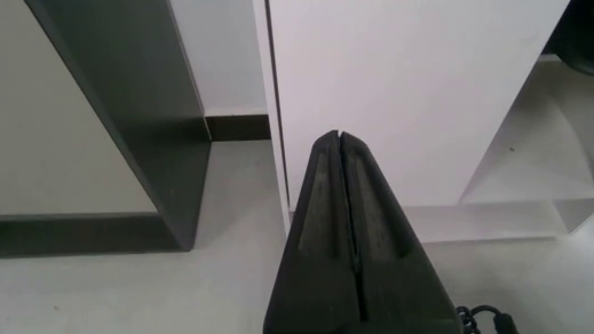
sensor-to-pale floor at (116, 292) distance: 0.56 m
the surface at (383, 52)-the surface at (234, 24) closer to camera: the surface at (383, 52)
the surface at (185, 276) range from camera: 0.57 m
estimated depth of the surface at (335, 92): 0.35 m
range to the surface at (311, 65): 0.32 m
